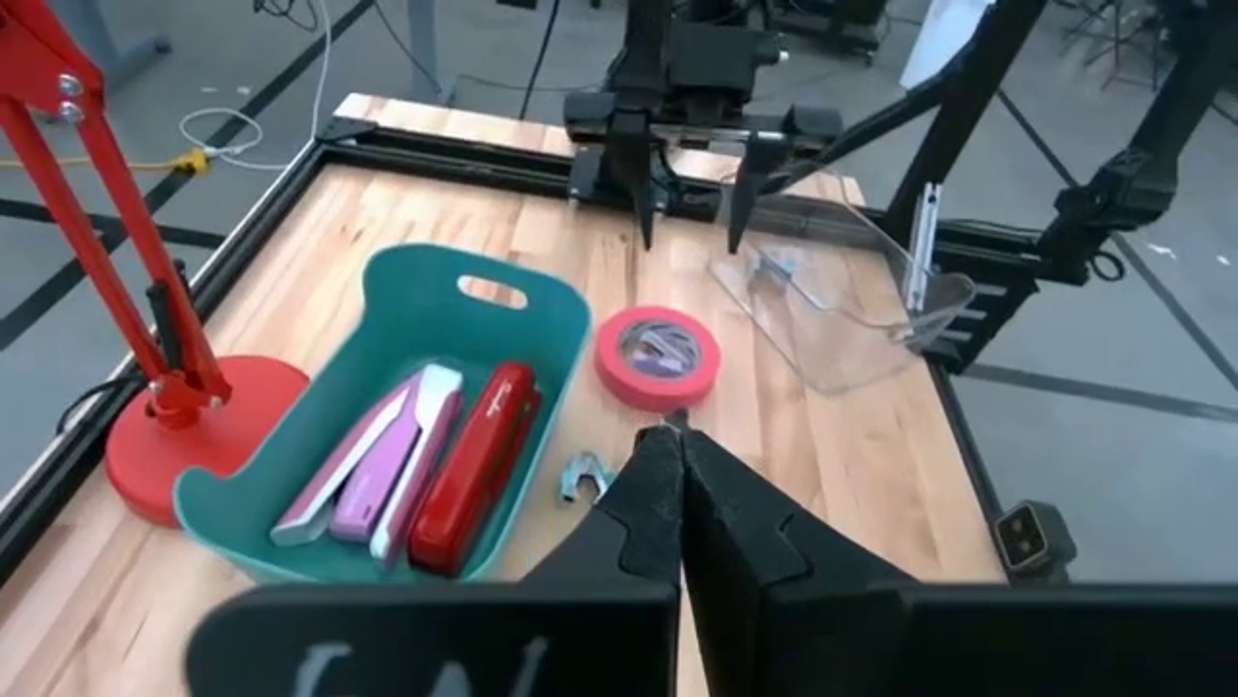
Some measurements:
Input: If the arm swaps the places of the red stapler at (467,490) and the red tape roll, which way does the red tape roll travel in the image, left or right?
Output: Left.
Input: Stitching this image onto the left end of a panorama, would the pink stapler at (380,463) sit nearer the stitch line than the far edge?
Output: No.
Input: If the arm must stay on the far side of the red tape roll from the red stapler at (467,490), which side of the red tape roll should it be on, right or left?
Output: Right.
